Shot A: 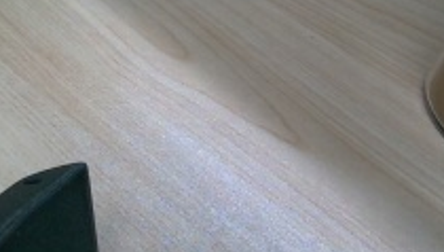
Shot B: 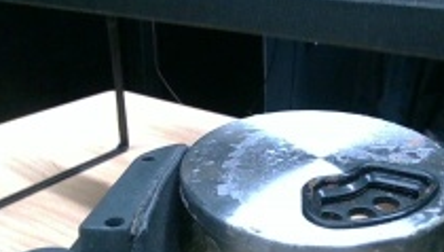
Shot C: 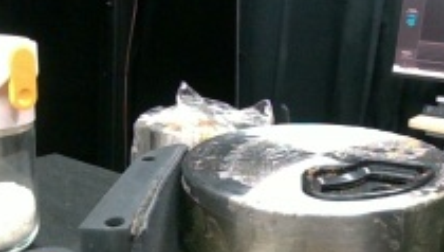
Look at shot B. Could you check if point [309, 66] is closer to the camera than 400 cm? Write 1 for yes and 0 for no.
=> 1
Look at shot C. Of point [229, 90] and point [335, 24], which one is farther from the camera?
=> point [335, 24]
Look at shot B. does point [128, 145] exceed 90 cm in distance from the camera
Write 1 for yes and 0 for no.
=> 0
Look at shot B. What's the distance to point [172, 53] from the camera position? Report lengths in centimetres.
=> 167.7 cm
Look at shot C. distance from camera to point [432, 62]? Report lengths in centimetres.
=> 163.3 cm
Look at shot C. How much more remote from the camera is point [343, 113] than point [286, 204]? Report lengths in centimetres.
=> 206.3 cm
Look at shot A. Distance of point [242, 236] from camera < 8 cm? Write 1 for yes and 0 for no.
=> 0
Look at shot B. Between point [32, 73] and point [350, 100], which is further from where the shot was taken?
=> point [350, 100]
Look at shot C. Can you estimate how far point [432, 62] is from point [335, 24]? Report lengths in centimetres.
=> 48.8 cm
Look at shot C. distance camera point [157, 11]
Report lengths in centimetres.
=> 155.6 cm
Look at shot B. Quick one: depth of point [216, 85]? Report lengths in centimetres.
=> 168.9 cm
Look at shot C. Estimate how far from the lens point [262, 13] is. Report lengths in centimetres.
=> 157.3 cm
